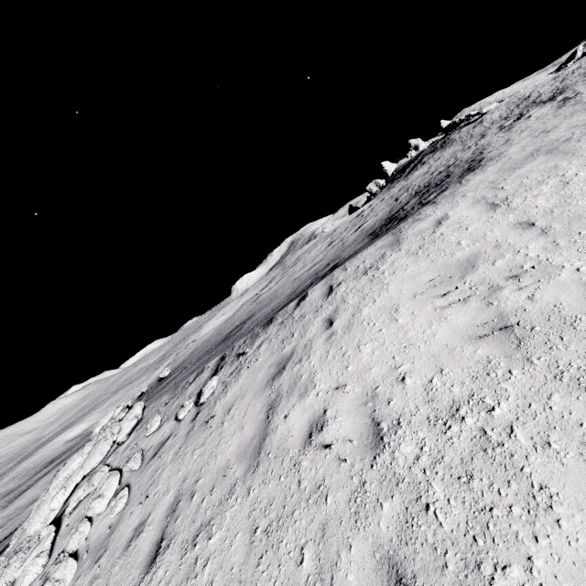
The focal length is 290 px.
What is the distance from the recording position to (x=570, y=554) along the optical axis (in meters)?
2.09

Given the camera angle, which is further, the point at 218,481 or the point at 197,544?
the point at 218,481

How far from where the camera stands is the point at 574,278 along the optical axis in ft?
12.9

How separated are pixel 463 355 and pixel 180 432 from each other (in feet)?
21.5

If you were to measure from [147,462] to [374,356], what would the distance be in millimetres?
6328

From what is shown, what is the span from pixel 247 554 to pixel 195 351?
14697mm

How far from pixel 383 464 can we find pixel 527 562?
1384 millimetres

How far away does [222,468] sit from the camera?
512cm

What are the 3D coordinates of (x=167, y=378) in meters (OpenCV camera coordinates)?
(-6.22, 4.23, 14.47)

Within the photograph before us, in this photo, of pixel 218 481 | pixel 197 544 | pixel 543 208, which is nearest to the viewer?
pixel 197 544

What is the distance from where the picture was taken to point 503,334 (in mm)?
3859

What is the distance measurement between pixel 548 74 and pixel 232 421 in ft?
246

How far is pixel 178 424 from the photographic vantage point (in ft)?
25.1

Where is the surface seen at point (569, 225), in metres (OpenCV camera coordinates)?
(4.52, -1.10, 4.80)

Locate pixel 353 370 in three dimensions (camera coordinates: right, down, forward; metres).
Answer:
(1.00, 1.27, 4.81)

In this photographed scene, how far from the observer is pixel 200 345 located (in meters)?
18.9

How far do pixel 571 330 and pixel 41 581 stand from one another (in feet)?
32.4

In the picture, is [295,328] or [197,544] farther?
[295,328]

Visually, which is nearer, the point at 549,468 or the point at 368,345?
the point at 549,468

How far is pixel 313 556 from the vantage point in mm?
3121

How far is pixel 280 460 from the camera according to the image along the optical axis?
4.40 m

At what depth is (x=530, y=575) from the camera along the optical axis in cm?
212

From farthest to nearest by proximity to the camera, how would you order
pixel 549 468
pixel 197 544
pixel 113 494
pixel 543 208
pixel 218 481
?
pixel 113 494, pixel 543 208, pixel 218 481, pixel 197 544, pixel 549 468
